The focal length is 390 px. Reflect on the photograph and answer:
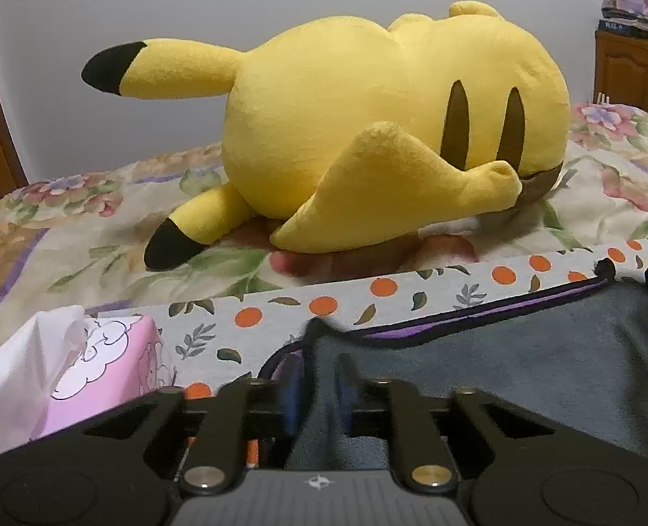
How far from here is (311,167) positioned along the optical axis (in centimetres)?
31.8

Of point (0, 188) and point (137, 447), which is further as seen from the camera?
point (0, 188)

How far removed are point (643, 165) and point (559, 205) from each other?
32.5 cm

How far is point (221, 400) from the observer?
88 mm

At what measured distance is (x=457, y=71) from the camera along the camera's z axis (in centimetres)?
32.6

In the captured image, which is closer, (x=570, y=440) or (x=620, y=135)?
(x=570, y=440)

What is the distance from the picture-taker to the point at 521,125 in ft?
1.067

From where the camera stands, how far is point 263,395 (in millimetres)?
99

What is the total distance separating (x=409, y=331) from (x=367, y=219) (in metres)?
0.099

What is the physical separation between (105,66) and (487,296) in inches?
16.07

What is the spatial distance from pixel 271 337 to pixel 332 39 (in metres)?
0.276

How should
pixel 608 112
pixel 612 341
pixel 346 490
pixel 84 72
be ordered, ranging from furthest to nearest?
pixel 608 112, pixel 84 72, pixel 612 341, pixel 346 490

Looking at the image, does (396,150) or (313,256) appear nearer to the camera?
(396,150)

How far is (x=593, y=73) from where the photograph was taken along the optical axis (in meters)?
1.289

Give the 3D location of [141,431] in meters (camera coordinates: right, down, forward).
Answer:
(-0.039, 0.036, 0.070)

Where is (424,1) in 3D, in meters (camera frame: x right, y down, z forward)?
(0.371, -0.966, 1.144)

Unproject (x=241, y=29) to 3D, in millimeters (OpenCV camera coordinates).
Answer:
(-290, -830, 1159)

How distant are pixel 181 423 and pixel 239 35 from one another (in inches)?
55.33

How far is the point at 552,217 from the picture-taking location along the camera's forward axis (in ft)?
1.312

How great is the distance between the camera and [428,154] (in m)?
0.270

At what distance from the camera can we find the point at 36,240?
44.3 cm

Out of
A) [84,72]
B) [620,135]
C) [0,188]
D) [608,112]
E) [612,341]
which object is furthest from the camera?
[0,188]

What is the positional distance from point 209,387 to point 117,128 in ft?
4.693
